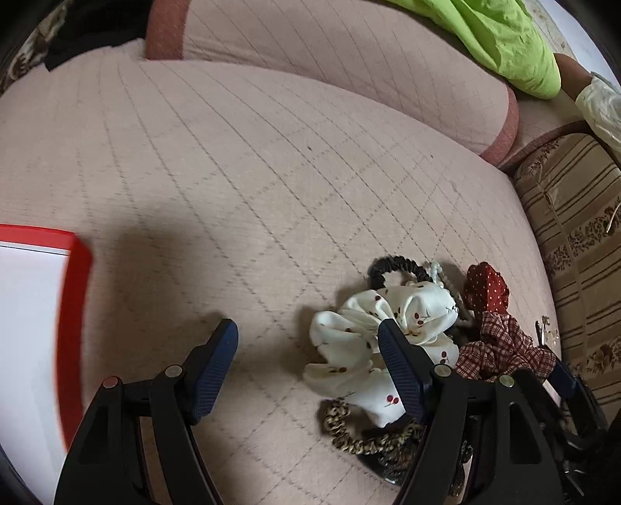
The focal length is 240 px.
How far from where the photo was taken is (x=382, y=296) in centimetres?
13.7

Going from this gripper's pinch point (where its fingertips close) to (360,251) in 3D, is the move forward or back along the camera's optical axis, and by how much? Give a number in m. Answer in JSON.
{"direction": "forward", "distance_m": 0.042}

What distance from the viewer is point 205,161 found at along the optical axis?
0.518 feet

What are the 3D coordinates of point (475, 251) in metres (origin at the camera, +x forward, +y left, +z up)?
(0.228, -0.194, 0.010)

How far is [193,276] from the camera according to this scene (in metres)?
0.127

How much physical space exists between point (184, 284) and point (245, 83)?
24.2 cm

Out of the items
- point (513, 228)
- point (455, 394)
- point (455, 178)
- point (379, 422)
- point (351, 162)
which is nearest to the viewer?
point (455, 394)

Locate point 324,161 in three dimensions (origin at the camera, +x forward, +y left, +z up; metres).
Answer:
(0.197, -0.014, 0.086)

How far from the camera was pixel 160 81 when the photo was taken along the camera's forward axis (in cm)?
18.2

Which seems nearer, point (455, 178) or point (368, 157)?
point (368, 157)

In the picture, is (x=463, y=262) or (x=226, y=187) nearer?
(x=226, y=187)

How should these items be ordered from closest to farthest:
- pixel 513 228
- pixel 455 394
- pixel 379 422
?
pixel 455 394
pixel 379 422
pixel 513 228

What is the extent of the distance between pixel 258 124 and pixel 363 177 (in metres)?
0.109

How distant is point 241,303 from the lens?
5.18 inches

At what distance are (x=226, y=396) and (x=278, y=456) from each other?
0.157ft

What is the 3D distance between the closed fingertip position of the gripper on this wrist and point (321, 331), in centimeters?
1.1

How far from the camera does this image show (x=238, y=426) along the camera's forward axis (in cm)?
10.3

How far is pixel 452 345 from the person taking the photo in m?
0.116

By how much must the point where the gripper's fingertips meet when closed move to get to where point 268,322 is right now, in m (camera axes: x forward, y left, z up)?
(0.003, 0.023, -0.001)

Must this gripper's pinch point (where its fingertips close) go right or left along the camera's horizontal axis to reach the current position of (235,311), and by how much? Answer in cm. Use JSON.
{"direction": "left", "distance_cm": 4.1}

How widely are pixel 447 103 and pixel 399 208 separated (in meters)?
0.312

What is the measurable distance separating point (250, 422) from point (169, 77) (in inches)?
13.80

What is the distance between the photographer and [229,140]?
173 millimetres

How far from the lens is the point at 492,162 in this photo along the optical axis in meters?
0.416

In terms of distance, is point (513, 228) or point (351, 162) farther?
point (513, 228)

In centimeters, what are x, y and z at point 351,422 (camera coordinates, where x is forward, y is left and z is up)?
(12.4, -2.7, -10.4)

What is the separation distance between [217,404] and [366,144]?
26.2cm
